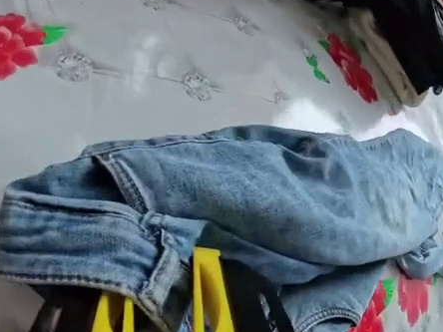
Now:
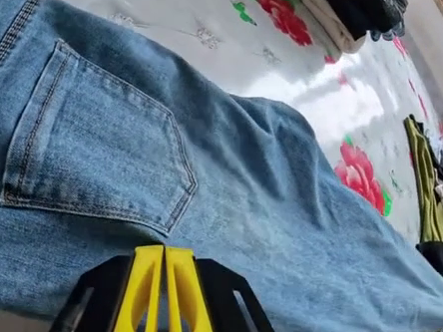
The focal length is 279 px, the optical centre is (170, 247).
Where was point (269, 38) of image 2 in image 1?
[340, 96]
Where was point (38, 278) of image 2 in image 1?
out of view
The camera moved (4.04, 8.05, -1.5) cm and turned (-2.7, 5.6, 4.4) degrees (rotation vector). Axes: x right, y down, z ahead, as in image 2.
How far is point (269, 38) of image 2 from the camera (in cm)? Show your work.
In image 1: (340, 96)
Lens distortion: too large to triangulate
Depth by eye: about 35.0 cm
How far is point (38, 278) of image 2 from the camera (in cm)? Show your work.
In image 1: out of view, so can't triangulate
Depth by eye: about 16.9 cm
